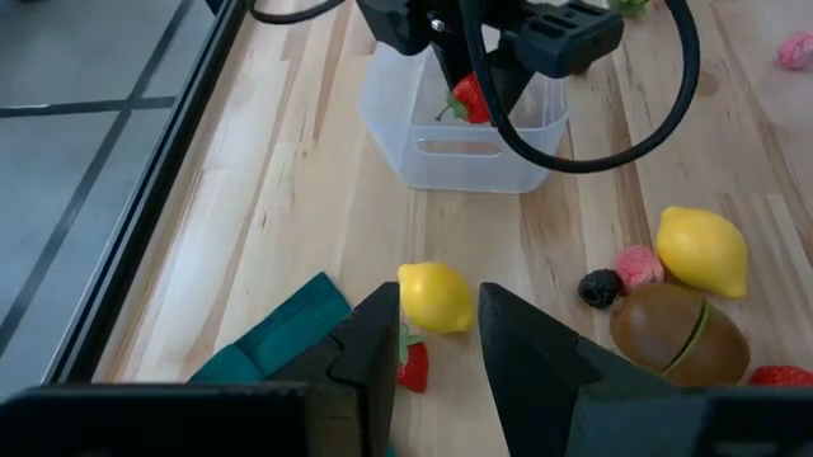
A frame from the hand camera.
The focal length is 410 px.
Shifting the gripper to the camera's right: is that moving closer to the brown oval toy kiwi at [677, 331]? yes
Sweeping across the picture rightward, which of the small round yellow toy fruit at [436, 296] or the yellow toy lemon at [703, 249] gets touched first? the small round yellow toy fruit
Suppose something hits the small round yellow toy fruit at [436, 296] on the side next to the yellow toy lemon at [703, 249]. Does the small round yellow toy fruit at [436, 296] move left or right in the image? left
Which is nearer to bumping into the top border of the picture: the brown oval toy kiwi at [677, 331] or the yellow toy lemon at [703, 249]? the yellow toy lemon
